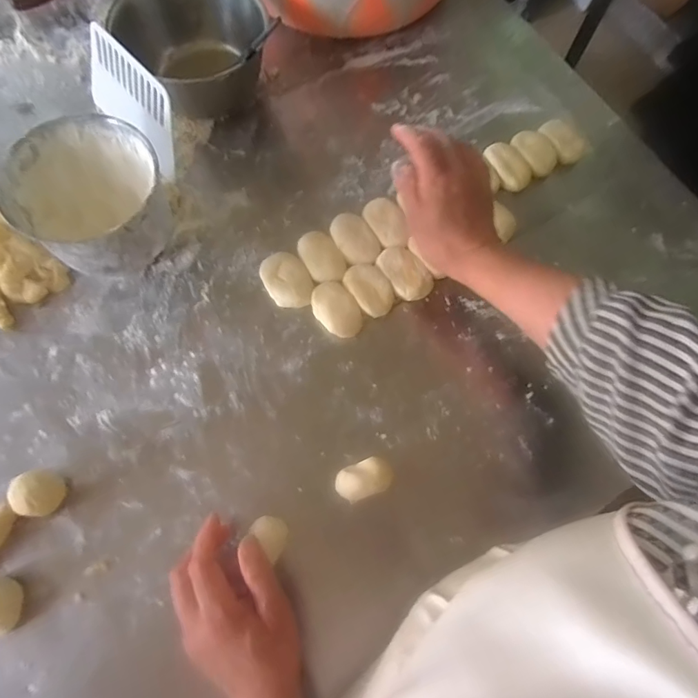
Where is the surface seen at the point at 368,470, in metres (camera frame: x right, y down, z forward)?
(0.018, 0.113, 0.431)

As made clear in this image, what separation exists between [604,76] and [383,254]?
186.3 cm

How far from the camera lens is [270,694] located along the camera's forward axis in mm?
353

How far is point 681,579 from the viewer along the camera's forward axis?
206 mm

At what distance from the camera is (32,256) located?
0.501 metres

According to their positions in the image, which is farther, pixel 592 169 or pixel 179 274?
pixel 592 169

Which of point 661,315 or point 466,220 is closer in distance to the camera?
point 661,315

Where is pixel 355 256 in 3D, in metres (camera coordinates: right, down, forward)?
(0.007, -0.105, 0.526)

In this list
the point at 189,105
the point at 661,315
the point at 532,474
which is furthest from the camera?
the point at 189,105

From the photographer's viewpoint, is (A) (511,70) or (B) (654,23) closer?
(A) (511,70)

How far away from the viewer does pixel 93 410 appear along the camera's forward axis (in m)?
0.475

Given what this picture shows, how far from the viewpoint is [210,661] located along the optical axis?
1.191 feet

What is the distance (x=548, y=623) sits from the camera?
21.8 centimetres

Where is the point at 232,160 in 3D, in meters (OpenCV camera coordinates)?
(-0.146, -0.236, 0.580)

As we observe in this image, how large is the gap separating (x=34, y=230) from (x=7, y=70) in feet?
0.944

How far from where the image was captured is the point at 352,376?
49.7 cm

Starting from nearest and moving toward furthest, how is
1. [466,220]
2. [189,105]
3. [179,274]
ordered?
[466,220] < [179,274] < [189,105]

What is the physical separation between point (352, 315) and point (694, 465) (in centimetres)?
32.1

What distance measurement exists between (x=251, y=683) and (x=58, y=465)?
0.275 metres

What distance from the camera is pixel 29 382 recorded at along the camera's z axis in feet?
1.566

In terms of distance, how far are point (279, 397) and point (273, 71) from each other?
17.56 inches

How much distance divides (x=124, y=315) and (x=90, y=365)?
0.209 feet

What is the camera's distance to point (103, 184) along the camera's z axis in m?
0.514
